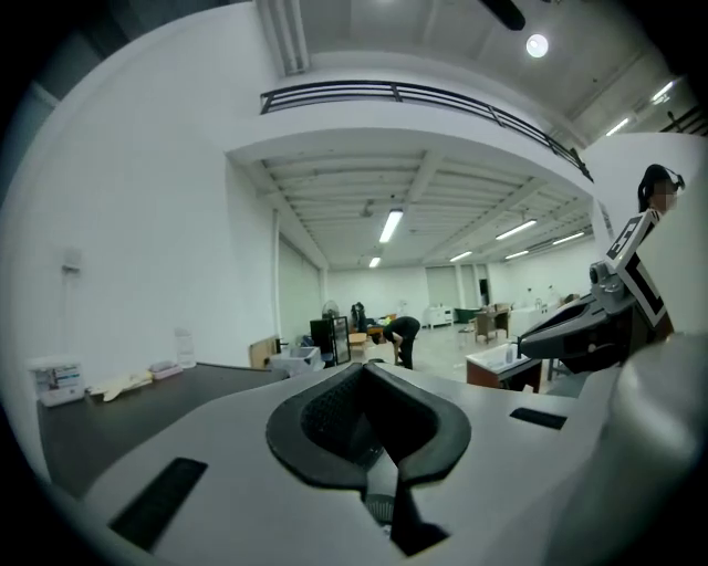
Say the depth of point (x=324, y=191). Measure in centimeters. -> 232.1 cm
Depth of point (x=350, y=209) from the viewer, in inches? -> 112.7 in
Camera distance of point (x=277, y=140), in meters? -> 1.121 m
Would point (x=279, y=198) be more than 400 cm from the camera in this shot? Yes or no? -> no
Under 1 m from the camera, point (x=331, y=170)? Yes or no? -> no
